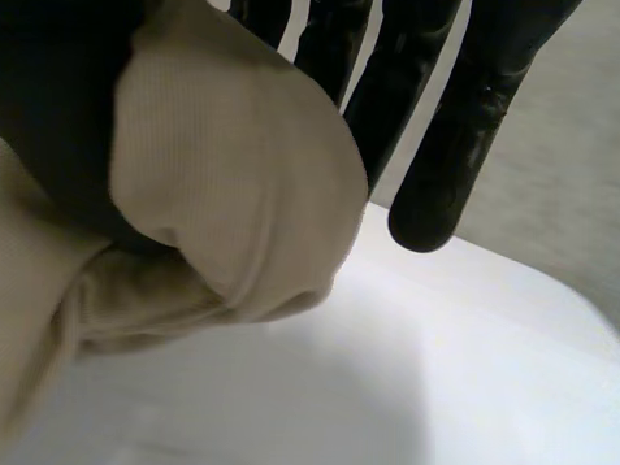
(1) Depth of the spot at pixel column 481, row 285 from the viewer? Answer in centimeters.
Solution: about 38.1cm
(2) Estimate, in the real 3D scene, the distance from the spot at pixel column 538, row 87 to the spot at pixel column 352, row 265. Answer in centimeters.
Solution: about 26.7cm
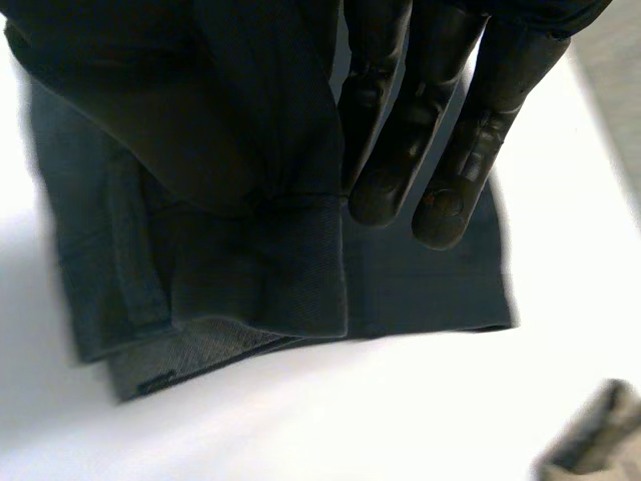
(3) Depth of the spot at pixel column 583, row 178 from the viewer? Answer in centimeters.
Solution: about 50.5cm
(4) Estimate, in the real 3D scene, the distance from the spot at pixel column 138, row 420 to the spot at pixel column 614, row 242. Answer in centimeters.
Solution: about 57.6cm
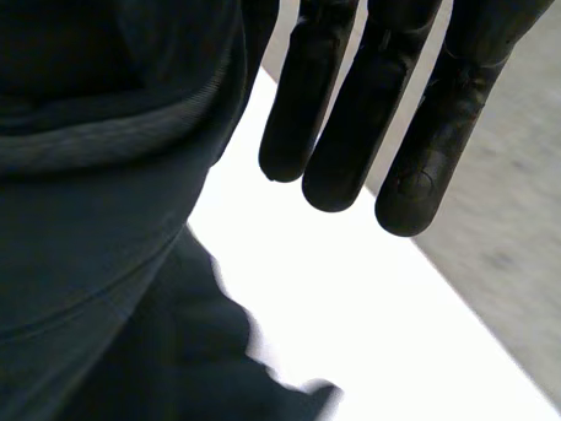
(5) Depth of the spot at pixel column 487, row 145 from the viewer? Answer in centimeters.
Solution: about 62.7cm
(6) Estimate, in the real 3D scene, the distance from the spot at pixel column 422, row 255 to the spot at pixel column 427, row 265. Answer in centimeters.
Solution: about 1.7cm
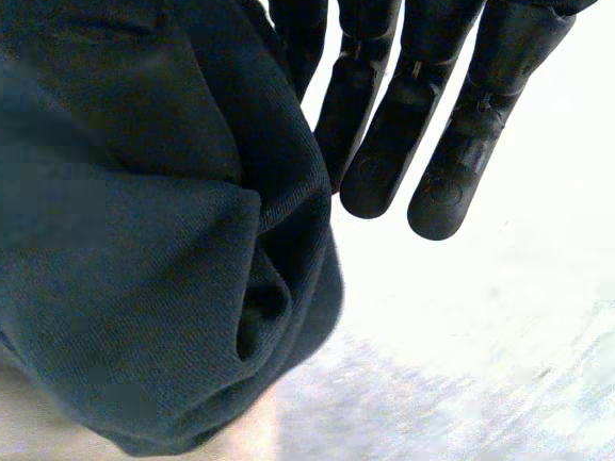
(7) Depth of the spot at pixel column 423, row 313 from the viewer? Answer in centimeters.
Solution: about 64.5cm
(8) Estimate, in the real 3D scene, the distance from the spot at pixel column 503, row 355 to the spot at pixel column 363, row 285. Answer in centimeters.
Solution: about 26.8cm
